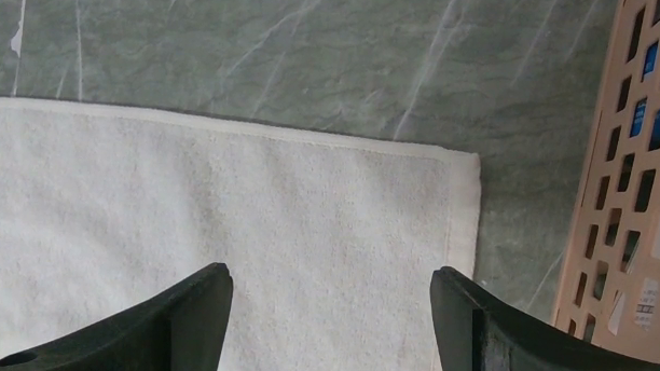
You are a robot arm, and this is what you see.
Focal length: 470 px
**Compared with the jaws, is the towel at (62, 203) on the left or the right?
a. right
b. left**
b. left

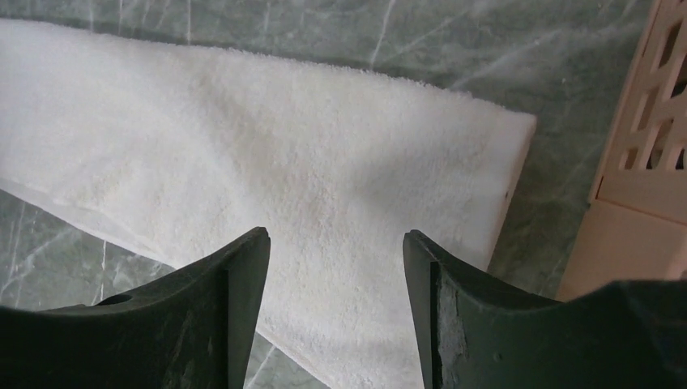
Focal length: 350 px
**Compared with the jaws, is the towel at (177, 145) on the left or the right?
a. left
b. right**
a. left

